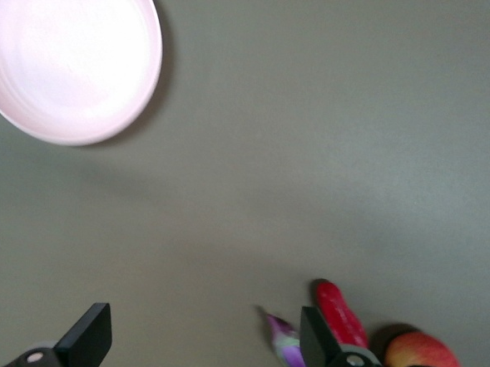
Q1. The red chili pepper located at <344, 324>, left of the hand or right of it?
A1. right

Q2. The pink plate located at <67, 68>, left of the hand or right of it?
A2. left

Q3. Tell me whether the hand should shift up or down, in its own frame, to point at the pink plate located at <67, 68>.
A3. up

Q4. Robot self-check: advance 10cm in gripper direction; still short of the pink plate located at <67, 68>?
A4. yes

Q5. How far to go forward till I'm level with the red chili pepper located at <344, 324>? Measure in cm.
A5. roughly 20.6cm

